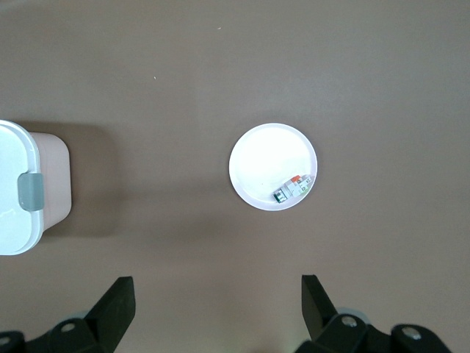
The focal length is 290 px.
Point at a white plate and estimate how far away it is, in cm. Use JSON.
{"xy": [273, 154], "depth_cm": 60.5}
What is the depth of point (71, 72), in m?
0.602
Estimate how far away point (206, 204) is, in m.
0.632
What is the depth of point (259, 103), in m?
0.596
